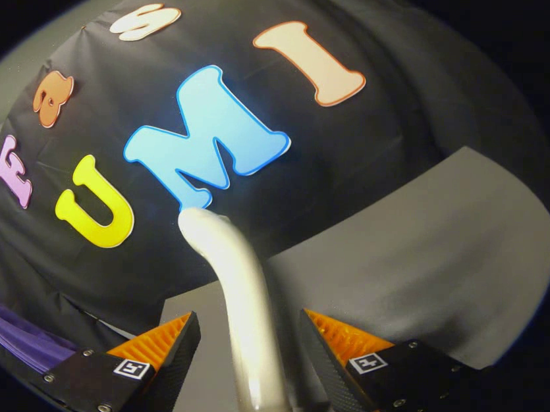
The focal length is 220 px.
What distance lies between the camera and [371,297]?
0.144 m

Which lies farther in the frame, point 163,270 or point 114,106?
point 163,270

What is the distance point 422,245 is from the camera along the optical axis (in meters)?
0.147

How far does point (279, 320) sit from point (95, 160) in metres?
0.648

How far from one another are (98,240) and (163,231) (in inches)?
11.07

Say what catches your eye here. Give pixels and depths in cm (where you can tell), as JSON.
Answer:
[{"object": "purple garment", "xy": [14, 337]}, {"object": "white garment steamer", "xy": [245, 308]}, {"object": "black cloth wall", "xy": [344, 150], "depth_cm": 51.1}, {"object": "grey tabletop", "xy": [410, 255], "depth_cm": 15.0}]

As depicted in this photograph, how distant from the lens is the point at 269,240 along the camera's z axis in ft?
2.012

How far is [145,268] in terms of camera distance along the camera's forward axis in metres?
0.626

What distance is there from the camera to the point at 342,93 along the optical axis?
440 millimetres

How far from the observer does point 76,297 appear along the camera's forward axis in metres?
0.573

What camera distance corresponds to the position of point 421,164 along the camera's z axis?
535mm

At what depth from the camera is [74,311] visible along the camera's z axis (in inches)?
21.68

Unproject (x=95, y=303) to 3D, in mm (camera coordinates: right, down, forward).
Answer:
(-794, 488, 617)

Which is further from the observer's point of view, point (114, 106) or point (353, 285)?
point (114, 106)

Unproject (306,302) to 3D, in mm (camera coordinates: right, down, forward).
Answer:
(31, 99, 177)

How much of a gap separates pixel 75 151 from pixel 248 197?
564mm

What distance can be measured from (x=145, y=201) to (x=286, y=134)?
42.9cm

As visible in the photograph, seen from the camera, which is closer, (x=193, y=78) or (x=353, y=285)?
(x=353, y=285)
